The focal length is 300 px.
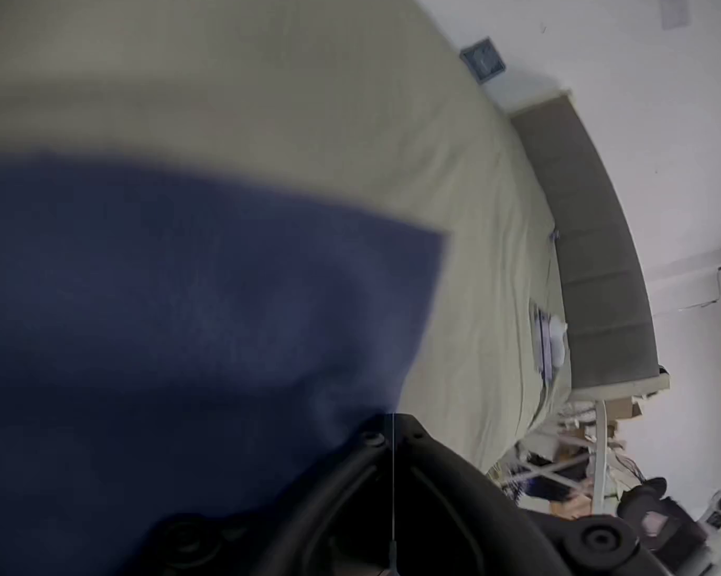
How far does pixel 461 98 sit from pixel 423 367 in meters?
0.521

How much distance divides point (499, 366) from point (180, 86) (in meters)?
0.380

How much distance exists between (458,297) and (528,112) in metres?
1.170

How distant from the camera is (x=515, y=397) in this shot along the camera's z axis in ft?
1.164

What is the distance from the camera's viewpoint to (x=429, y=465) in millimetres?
72

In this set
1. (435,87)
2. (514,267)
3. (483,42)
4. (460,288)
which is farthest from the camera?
(483,42)

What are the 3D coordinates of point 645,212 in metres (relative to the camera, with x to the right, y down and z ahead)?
(1.817, -0.497, 1.281)

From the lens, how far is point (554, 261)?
77.2 cm

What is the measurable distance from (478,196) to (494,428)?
29.9 cm

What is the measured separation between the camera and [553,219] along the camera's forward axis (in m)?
0.824

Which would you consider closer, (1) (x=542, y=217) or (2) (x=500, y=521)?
(2) (x=500, y=521)

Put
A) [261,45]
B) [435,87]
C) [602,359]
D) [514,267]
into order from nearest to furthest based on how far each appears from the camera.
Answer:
[261,45]
[435,87]
[514,267]
[602,359]

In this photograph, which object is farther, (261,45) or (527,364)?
(527,364)

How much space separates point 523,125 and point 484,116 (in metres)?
0.574

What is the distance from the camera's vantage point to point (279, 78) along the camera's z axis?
14.8 centimetres

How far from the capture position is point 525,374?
0.406 meters

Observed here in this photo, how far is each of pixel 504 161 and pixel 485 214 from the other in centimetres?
32.0

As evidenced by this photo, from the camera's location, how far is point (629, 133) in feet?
3.258

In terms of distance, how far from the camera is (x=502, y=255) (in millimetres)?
407

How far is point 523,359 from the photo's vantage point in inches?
15.98

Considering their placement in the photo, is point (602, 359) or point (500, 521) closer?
point (500, 521)

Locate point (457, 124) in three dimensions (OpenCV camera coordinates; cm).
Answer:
(14.2, -24.9, 39.2)

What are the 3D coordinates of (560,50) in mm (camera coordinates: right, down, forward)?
(749, -942, 730)
